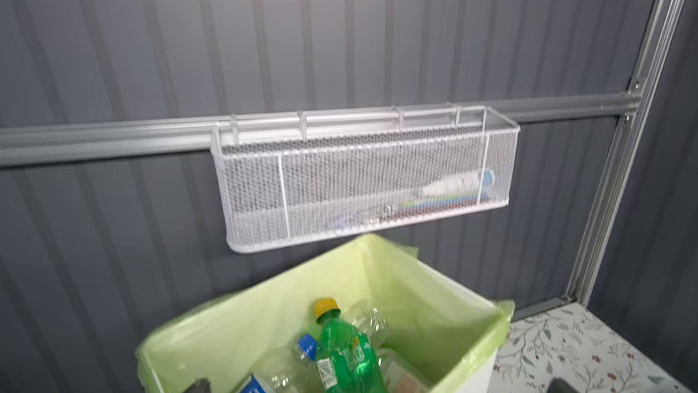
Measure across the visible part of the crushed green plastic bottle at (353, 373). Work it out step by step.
Actual size: about 6.3 cm
Opposite edges: (323, 383), (379, 366)
Size in pixels = sqrt((379 - 323)^2 + (383 - 366)^2) = 59 px
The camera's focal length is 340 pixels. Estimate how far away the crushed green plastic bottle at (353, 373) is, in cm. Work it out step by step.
Distance from the camera = focal length * actual size / size in pixels = 340 * 6.3 / 59 = 36.3 cm
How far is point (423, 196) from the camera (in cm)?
47.1
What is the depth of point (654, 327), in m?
0.716
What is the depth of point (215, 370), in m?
0.358
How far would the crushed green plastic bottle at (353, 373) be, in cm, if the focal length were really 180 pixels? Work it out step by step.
Distance from the camera = focal length * actual size / size in pixels = 180 * 6.3 / 59 = 19.2 cm
